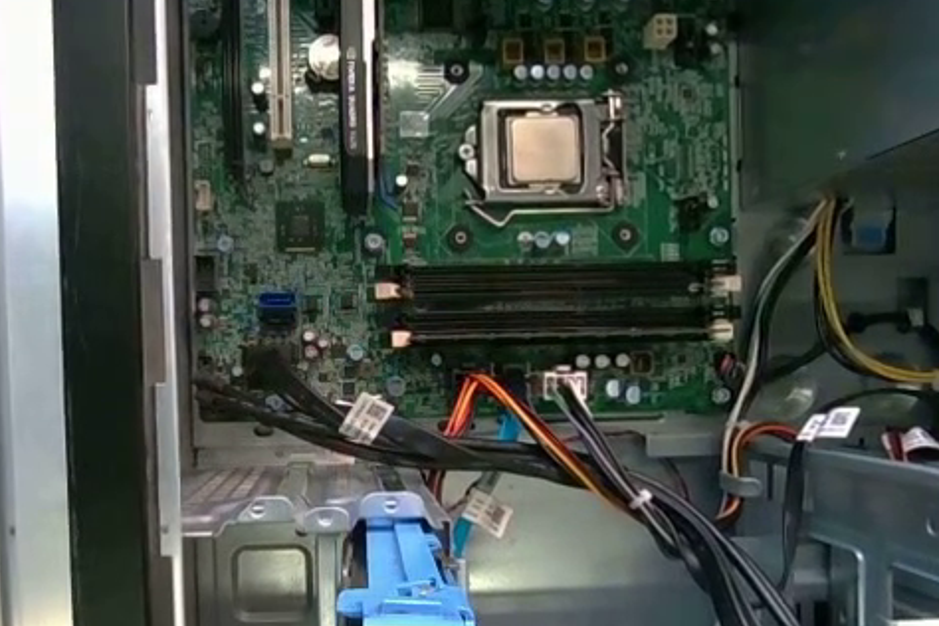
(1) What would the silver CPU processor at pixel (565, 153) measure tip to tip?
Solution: approx. 7.4 centimetres
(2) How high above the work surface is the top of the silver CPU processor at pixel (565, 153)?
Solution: approx. 2.2 centimetres
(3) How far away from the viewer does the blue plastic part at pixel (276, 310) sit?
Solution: approx. 34.7 centimetres
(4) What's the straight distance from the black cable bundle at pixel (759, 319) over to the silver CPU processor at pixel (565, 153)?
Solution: approx. 11.7 centimetres
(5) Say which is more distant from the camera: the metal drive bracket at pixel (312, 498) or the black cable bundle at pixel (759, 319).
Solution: the black cable bundle
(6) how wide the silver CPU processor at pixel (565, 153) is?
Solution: approx. 4.7 centimetres
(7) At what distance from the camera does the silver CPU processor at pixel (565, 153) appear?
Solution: approx. 35.0 centimetres
